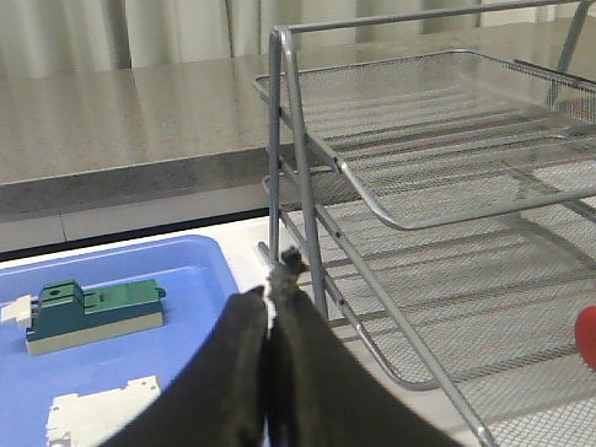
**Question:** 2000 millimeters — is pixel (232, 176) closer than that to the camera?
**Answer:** yes

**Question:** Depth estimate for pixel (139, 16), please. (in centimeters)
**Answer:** Pixel (139, 16) sits about 118.6 centimeters away.

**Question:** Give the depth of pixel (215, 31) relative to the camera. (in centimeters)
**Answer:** Somewhere near 123.4 centimeters.

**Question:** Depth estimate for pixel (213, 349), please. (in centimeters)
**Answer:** 9.7 centimeters or so.

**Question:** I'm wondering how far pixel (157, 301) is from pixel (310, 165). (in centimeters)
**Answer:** Best guess: 20.0 centimeters.

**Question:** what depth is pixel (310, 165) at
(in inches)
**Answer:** The depth is 18.1 inches.

